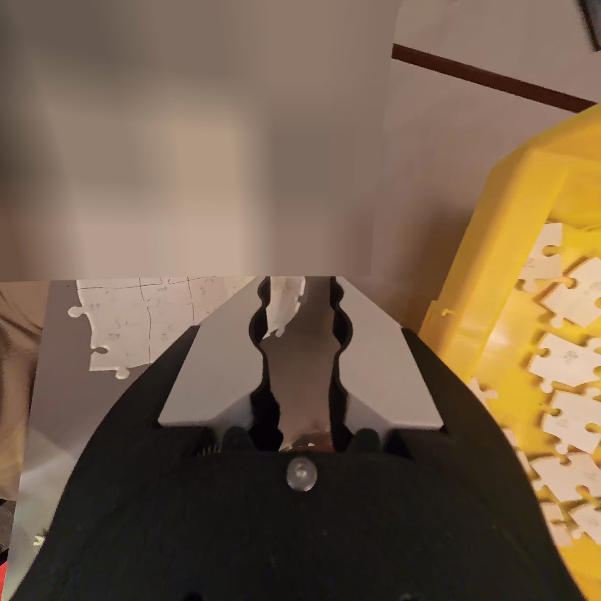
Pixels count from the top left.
| estimated 3D distance, the surface at (352, 410) to the surface at (134, 308) | 0.120 m |
| estimated depth of the surface at (554, 447) | 0.140 m |
| the surface at (341, 434) z-depth | 0.172 m |
| the surface at (197, 430) depth (from camera) | 0.060 m |
| the surface at (341, 434) to the surface at (554, 447) dist | 0.118 m |
| depth reading for the surface at (452, 395) | 0.069 m |
| more distant: the surface at (352, 410) or the surface at (134, 308) | the surface at (134, 308) |
